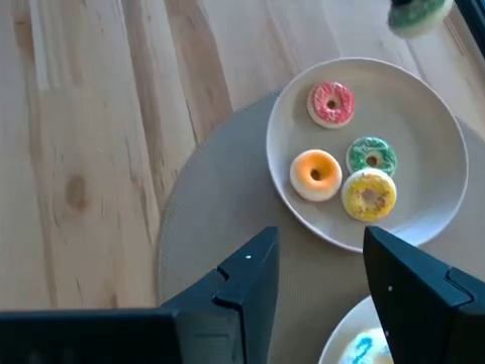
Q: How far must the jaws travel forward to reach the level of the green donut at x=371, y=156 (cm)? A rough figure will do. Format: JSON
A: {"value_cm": 21}
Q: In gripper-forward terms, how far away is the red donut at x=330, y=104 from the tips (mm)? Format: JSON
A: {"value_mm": 241}
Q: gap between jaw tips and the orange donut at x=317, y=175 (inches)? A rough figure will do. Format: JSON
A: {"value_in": 8}
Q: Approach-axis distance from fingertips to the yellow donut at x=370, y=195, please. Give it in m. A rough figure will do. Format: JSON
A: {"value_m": 0.17}
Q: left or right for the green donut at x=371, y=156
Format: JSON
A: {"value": "right"}
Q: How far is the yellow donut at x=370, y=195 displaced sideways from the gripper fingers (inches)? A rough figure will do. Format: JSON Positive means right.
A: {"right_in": 2}
